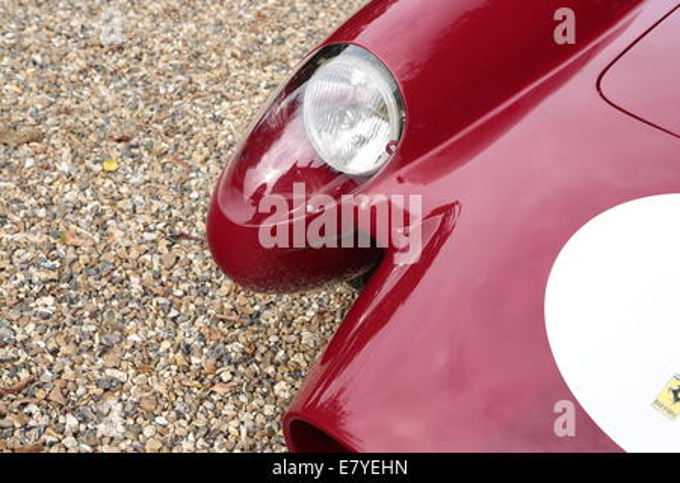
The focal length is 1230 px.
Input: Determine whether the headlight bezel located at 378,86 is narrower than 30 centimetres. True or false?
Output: True.
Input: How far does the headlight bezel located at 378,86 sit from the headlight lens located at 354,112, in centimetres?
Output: 4.8 centimetres.
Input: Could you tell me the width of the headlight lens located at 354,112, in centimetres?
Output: 17.6 centimetres.
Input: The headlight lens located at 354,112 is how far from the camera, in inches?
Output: 66.0 inches.
